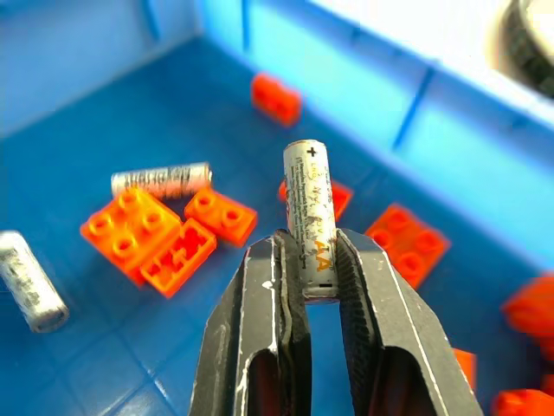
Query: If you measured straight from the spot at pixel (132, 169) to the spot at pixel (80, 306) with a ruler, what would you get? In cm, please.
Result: 7.4 cm
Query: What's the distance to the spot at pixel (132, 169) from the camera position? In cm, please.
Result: 18.5 cm
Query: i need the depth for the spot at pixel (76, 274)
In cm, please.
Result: 15.5 cm
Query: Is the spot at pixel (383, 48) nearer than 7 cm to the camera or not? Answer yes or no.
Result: no
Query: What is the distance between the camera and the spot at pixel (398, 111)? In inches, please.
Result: 6.4 in
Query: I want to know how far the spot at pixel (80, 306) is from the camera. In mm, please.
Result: 147 mm
